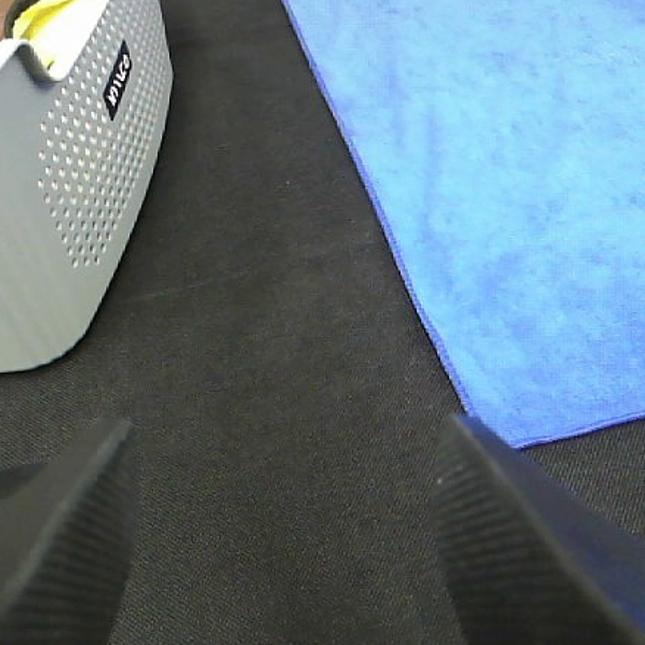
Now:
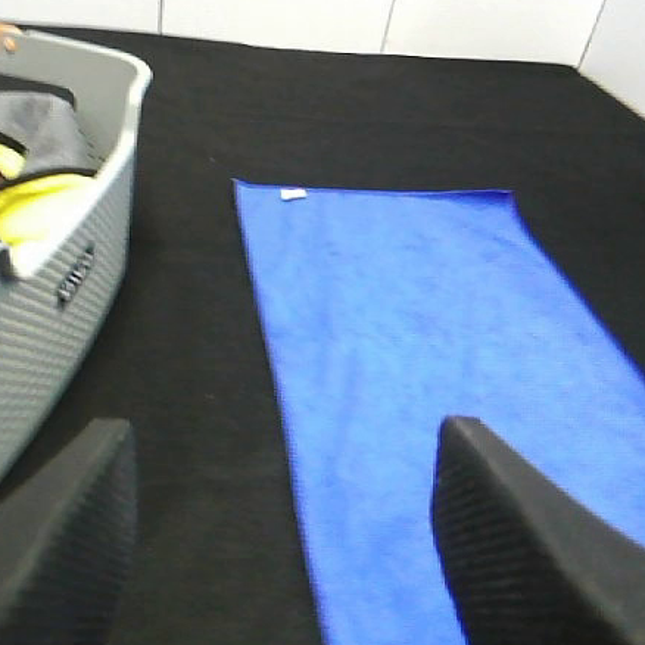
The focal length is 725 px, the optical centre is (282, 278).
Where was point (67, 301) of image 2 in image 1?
[116, 107]
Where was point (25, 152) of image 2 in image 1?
out of view
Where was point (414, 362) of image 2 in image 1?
[499, 104]
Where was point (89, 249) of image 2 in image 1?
[122, 49]
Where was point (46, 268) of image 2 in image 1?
[82, 71]
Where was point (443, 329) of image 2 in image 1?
[527, 62]
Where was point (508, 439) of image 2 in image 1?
[615, 159]
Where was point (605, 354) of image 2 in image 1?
out of view
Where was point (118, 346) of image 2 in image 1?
[186, 154]
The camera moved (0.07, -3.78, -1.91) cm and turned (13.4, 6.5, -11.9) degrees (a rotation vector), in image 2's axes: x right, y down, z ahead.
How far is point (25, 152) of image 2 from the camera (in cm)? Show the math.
Same point in image 1: out of view, so can't triangulate
Estimated depth ≈ 57.2 cm
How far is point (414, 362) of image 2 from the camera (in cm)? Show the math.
Same point in image 1: (499, 104)
Lens distortion: small
Corrected for the turn = (499, 104) rotated by (-13.4, -6.5, 11.9) degrees = (421, 316)
Parallax in y = 316 - 362 = -46 px
Pixels from centre = 316 - 278 = 38 px
Depth = (focal length * move down - pixels from centre * move ahead) / parallax = (725 * (-3.78) - 38 * (-1.91)) / (-46) = (-2740.5 - (-72.58)) / (-46) = -2667.92 / (-46) = 58.0 cm
